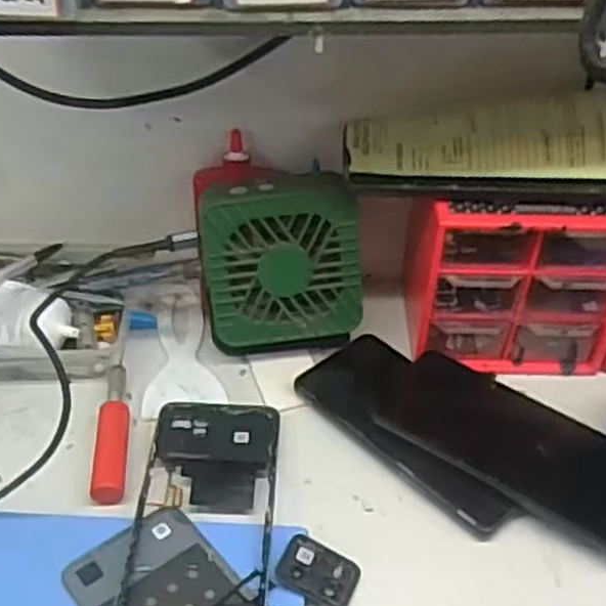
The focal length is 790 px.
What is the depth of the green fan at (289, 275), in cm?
50.8
